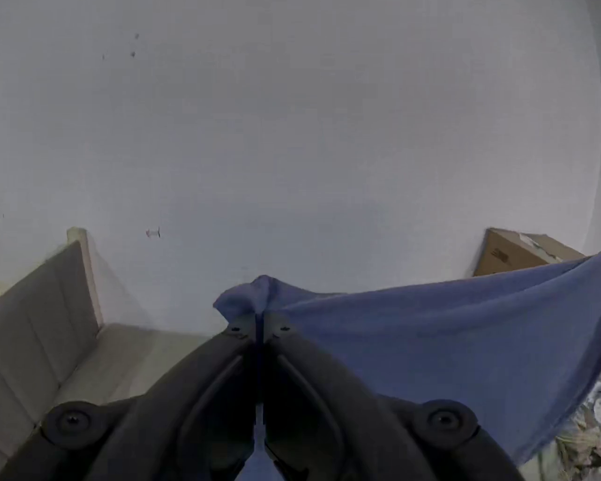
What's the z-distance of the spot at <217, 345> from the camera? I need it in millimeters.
Close to 86 mm.
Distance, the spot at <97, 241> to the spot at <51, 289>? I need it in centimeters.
roughly 25.4 cm
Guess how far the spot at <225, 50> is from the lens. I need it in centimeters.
57.2 cm or so.
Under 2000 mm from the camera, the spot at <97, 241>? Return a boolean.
true
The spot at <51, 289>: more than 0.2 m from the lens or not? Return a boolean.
true
